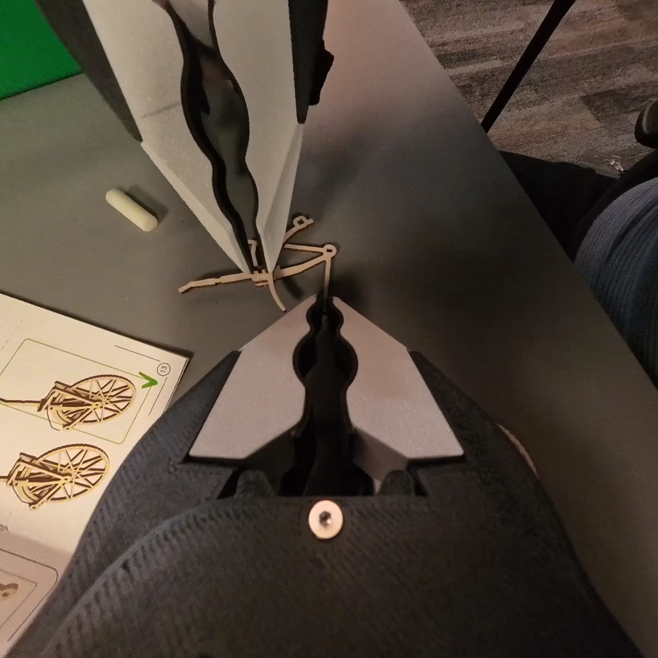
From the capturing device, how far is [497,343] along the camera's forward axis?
6.11 inches

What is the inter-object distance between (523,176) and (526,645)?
394 millimetres

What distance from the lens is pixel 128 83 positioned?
9.6 centimetres

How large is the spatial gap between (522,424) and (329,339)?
0.109 m

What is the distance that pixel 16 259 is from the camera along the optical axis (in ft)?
0.482

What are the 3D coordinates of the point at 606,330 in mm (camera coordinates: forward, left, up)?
(163, -162, -1)

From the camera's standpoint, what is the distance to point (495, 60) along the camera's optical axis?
1268 mm

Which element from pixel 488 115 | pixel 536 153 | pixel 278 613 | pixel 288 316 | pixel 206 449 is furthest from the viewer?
pixel 536 153

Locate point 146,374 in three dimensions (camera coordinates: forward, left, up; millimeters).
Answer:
(136, 88, -22)

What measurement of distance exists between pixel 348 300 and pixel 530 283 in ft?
0.364

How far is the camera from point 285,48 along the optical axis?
96 millimetres

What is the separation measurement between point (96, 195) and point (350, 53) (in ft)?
0.664

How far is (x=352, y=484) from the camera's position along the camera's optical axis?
131 mm

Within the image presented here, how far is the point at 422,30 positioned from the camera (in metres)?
1.283

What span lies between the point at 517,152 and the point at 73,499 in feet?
5.088

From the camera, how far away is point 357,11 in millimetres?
222

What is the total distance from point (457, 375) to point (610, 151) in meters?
1.686

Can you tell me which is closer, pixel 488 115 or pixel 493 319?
pixel 493 319

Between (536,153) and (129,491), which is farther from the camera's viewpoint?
(536,153)

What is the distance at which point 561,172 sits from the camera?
1.030ft

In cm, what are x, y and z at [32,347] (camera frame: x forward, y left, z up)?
(13.5, 14.2, -0.9)

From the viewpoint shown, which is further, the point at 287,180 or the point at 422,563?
the point at 287,180

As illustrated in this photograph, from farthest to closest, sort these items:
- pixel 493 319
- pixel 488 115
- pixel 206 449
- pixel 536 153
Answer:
pixel 536 153
pixel 488 115
pixel 493 319
pixel 206 449
